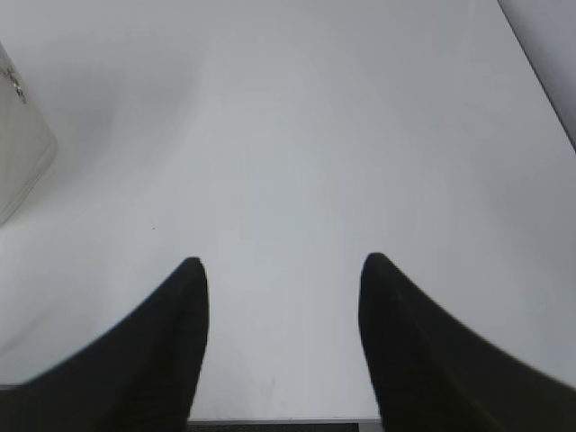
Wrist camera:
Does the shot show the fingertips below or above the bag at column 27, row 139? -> below
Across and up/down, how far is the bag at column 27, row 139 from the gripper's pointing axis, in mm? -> 221 millimetres left, then 41 millimetres down
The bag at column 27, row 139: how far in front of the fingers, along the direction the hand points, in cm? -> 28.3 centimetres
